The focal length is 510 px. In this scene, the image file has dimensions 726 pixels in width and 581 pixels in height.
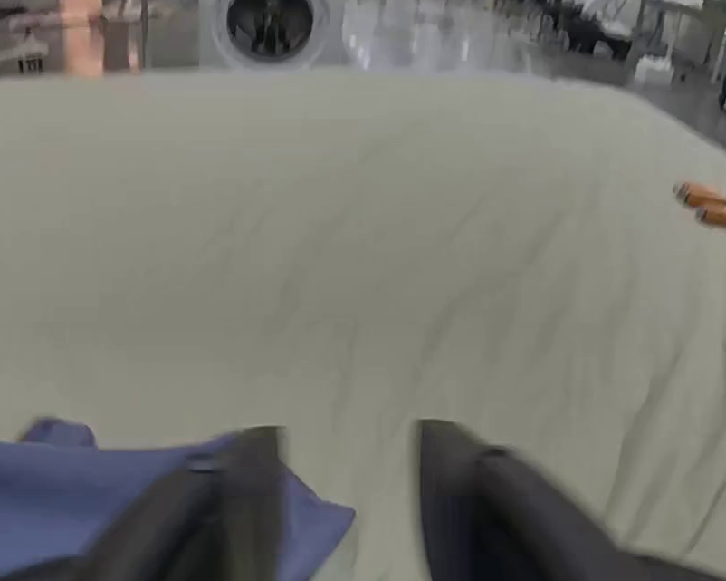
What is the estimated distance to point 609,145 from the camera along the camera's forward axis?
0.69 meters

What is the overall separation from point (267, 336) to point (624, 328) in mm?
268

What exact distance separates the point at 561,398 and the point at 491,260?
152 mm

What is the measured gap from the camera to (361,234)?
0.45 metres

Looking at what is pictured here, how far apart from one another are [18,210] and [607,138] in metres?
0.80

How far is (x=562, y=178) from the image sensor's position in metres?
0.58

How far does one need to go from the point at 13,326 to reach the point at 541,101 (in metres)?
0.84

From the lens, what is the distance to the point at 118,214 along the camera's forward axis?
443 millimetres

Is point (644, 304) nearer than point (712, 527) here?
No

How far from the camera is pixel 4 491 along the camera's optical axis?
0.21 metres

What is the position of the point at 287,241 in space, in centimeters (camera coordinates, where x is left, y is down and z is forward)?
(6.4, -4.1, 43.3)

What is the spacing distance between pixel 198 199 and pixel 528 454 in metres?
0.37

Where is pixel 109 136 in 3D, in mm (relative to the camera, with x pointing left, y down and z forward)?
(324, -186, 580)

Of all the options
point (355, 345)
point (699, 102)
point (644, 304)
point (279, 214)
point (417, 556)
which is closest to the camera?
point (417, 556)

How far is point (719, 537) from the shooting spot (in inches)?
9.03

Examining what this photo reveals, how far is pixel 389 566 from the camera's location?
227mm

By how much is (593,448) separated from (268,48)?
6.852ft

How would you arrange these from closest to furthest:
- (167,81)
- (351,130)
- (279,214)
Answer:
(279,214)
(351,130)
(167,81)

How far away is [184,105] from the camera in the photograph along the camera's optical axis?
0.68 metres

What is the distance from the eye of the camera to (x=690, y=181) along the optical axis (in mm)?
619

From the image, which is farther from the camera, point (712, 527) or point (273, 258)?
point (273, 258)

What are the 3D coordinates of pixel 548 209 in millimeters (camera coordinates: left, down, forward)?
(-194, -80, 511)

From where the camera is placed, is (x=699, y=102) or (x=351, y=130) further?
(x=699, y=102)
